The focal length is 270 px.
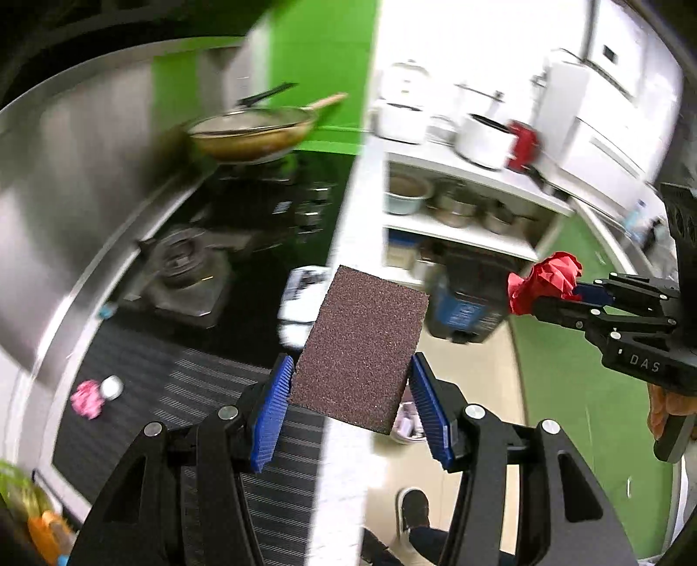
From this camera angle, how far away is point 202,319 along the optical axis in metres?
0.35

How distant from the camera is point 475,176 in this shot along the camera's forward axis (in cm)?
87.8

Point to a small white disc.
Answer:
(111,386)

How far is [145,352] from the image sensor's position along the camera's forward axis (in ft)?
1.02

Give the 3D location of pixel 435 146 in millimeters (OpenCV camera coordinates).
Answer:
(364, -645, 994)

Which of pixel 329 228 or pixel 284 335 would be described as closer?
pixel 284 335

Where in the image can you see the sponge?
(360, 348)

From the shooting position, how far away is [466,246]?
1.23m

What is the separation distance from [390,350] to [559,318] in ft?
0.39

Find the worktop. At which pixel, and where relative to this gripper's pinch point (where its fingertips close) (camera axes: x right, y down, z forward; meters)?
(174, 392), offset (-0.236, 0.095, 0.154)

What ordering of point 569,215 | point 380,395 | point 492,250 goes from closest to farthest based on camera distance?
point 380,395 → point 569,215 → point 492,250

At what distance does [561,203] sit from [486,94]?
0.60 metres

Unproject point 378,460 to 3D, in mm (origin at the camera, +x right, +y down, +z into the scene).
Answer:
(107, 657, 916)

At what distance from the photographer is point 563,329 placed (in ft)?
2.95

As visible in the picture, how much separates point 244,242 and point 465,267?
96.4cm

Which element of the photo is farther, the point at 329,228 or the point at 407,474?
the point at 407,474

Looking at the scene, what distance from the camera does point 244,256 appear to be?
44.5 cm

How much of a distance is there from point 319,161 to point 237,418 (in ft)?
2.63

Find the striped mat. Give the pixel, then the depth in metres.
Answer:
(196, 383), 0.299 metres

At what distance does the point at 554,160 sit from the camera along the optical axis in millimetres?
761

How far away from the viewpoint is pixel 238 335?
13.74 inches
